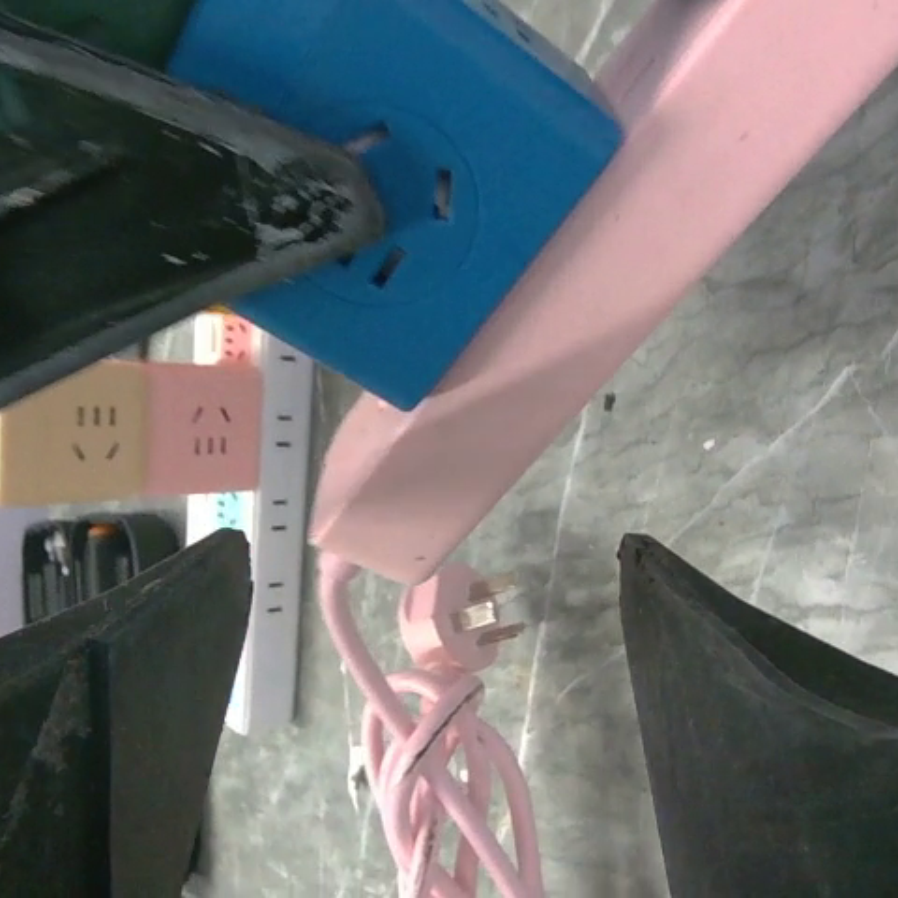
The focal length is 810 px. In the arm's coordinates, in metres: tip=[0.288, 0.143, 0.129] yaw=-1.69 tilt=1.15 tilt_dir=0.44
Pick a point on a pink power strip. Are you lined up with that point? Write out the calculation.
Pink power strip: pixel (738, 79)
Where the gripper would land if lowered vertically: (773, 516)
Error right in the picture ≈ 0.056 m (measured in the arm's xy plane; from this camera angle, the point appears left of the landing spot)
Error up in the picture ≈ 0.070 m
Picture right, in the arm's axes = (cos(yaw), sin(yaw)) = (cos(-1.69), sin(-1.69)) = (-0.119, -0.993)
Picture up, in the arm's axes = (-sin(yaw), cos(yaw)) = (0.993, -0.119)
Move = error right × picture right + error up × picture up = 0.056 × (-0.119, -0.993) + 0.070 × (0.993, -0.119) = (0.063, -0.064) m
New position = tip + move = (0.288, 0.143) + (0.063, -0.064) = (0.351, 0.079) m
Length of the move = √(0.063² + (-0.064)²) = 0.090 m
Lined up (within 0.02 m)? 0.090 ≥ 0.02, so no
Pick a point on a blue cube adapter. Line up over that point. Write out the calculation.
Blue cube adapter: pixel (423, 83)
Where the gripper would land if lowered vertically: (773, 516)
Error right in the picture ≈ 0.028 m (measured in the arm's xy plane; from this camera angle, the point appears left of the landing spot)
Error up in the picture ≈ 0.070 m
Picture right, in the arm's axes = (cos(yaw), sin(yaw)) = (cos(-1.69), sin(-1.69)) = (-0.119, -0.993)
Picture up, in the arm's axes = (-sin(yaw), cos(yaw)) = (0.993, -0.119)
Move = error right × picture right + error up × picture up = 0.028 × (-0.119, -0.993) + 0.070 × (0.993, -0.119) = (0.066, -0.036) m
New position = tip + move = (0.288, 0.143) + (0.066, -0.036) = (0.354, 0.107) m
Length of the move = √(0.066² + (-0.036)²) = 0.075 m
Lined up to begin with (within 0.02 m)? 0.075 ≥ 0.02, so no
